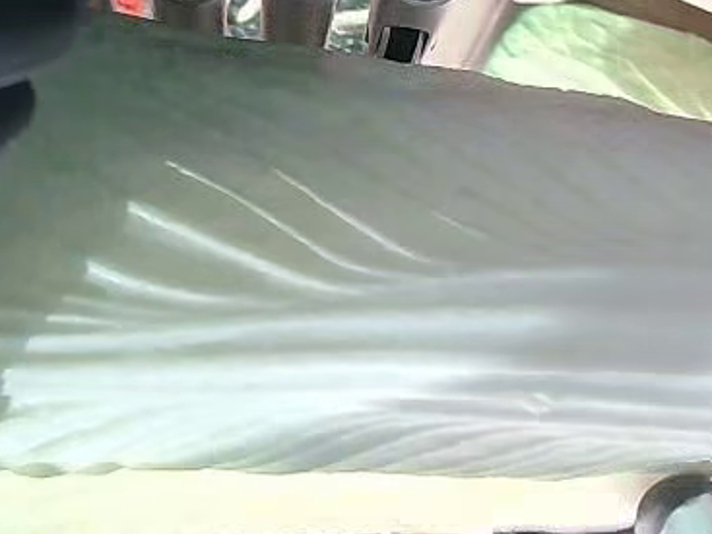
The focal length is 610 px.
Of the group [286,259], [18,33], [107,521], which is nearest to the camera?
[18,33]

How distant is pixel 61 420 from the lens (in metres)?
0.08

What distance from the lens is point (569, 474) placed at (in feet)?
0.41

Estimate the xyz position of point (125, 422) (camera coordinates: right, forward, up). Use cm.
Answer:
(-3.3, 8.4, -2.2)

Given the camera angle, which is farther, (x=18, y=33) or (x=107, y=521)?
(x=107, y=521)

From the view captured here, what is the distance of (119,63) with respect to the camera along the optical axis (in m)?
0.09

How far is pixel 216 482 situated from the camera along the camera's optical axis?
0.401ft

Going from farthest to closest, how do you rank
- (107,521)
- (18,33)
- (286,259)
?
(107,521) → (286,259) → (18,33)

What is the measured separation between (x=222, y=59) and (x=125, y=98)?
18 mm

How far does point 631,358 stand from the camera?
0.327 ft

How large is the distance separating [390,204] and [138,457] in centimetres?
5.3

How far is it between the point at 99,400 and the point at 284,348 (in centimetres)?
2.7

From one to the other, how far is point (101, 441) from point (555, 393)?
0.07 m

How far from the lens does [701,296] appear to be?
101 mm

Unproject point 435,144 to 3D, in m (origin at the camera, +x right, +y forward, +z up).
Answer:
(0.011, 0.096, 0.018)

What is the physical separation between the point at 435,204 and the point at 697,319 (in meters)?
0.04

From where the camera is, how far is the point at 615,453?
11.5 cm

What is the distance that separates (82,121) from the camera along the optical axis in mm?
78

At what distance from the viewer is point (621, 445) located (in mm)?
113

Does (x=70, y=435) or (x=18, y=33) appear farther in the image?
(x=70, y=435)

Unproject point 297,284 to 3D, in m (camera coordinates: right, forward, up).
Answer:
(-0.008, 0.082, -0.002)

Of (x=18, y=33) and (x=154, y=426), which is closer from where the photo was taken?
(x=18, y=33)

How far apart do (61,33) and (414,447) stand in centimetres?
7.7
